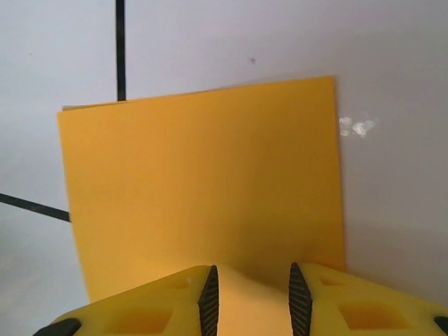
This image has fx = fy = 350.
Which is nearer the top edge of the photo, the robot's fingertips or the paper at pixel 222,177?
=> the paper at pixel 222,177
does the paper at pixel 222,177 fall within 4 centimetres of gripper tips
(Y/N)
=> Y
